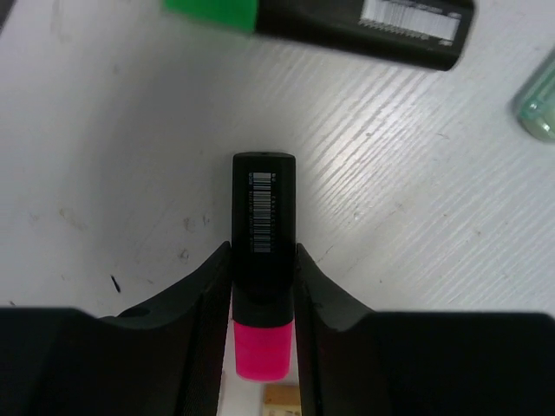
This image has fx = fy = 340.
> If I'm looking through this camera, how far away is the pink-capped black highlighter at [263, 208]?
About 12.9 cm
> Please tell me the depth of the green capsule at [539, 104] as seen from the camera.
About 12.1 cm
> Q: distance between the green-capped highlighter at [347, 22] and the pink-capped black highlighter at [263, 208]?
About 7.0 cm
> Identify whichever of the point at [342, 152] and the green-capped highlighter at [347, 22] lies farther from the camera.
The point at [342, 152]
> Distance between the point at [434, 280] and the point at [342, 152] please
About 7.5 cm
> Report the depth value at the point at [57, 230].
About 15.3 cm
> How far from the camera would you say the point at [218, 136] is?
About 13.8 cm
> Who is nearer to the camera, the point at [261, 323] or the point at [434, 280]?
The point at [261, 323]
